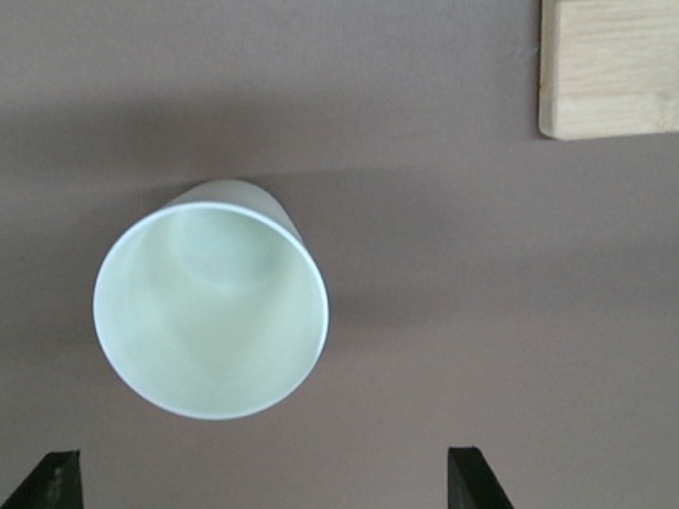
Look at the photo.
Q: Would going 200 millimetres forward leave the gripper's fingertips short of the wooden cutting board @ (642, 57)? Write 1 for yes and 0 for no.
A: 0
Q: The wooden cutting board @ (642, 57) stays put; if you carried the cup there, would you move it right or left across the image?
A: Right.
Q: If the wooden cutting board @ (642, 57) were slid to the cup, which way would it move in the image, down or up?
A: Down.
